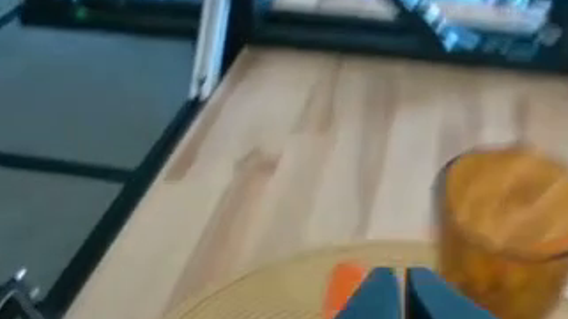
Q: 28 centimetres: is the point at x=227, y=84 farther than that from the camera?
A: Yes.
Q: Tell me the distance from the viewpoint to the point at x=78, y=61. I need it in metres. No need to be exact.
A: 2.26 metres.
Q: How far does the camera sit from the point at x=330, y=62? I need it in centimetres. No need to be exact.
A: 63 centimetres.
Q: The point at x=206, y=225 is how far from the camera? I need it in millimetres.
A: 448 millimetres.
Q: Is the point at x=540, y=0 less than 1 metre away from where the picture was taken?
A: Yes.
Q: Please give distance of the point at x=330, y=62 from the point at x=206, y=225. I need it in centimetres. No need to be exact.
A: 26 centimetres.
